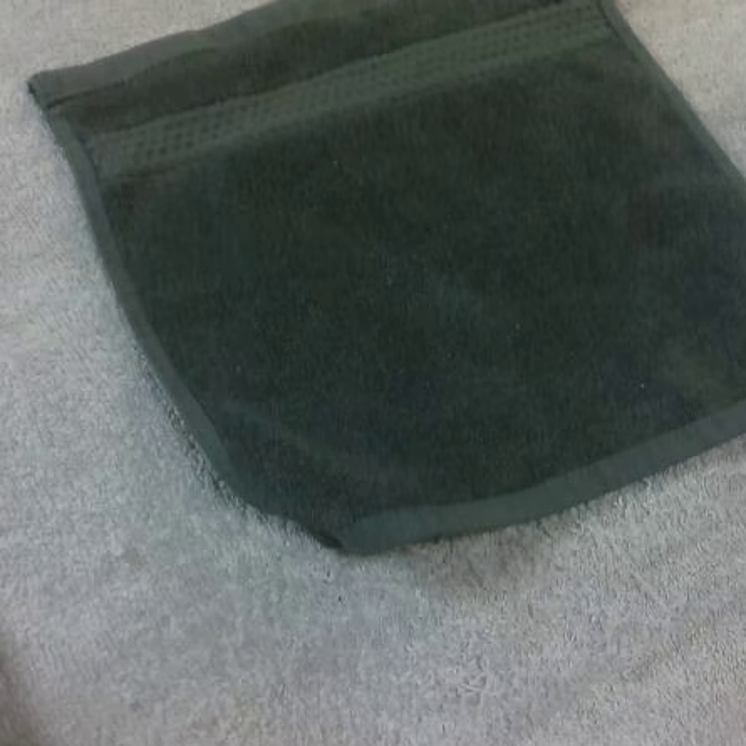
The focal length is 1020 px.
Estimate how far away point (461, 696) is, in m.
0.38
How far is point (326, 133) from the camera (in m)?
0.46
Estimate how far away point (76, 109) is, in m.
0.44
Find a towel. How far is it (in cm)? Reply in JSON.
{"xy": [438, 285], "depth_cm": 44.3}
